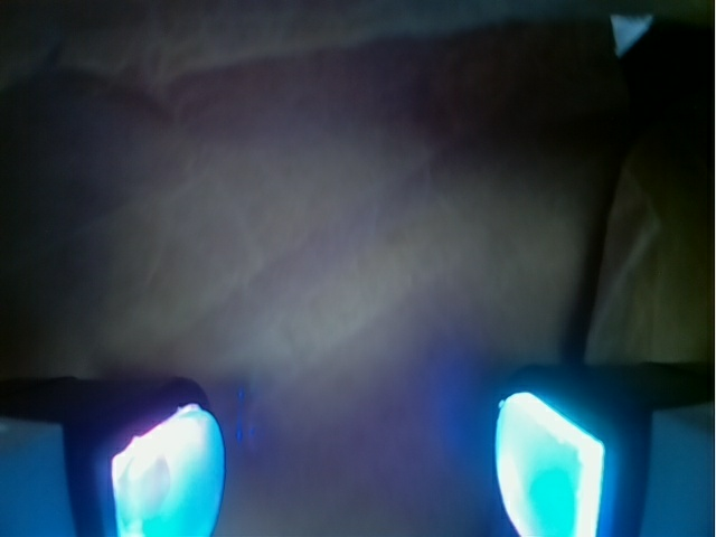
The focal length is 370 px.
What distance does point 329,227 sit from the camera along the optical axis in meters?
0.08

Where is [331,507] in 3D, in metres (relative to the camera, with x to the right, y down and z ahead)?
(-0.002, 0.047, 0.073)

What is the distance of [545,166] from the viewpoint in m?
0.08

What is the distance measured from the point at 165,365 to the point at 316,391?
32mm

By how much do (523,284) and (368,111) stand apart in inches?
1.91

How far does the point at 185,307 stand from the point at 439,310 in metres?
0.05

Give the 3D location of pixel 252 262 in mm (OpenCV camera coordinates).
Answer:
(-18, -2, 74)

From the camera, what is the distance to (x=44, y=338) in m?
0.07

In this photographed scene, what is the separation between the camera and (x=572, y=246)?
0.252ft

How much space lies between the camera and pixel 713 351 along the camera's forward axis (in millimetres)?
68

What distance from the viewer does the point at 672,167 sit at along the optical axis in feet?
0.24

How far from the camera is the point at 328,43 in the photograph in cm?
7.3

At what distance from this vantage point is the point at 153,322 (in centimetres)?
7.4

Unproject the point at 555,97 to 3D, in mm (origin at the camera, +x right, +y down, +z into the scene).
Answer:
(46, -37, 75)

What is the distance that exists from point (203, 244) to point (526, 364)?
2.78 inches

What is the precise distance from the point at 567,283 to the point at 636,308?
15mm

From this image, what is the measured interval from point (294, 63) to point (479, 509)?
0.10m

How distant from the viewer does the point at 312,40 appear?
0.07 m
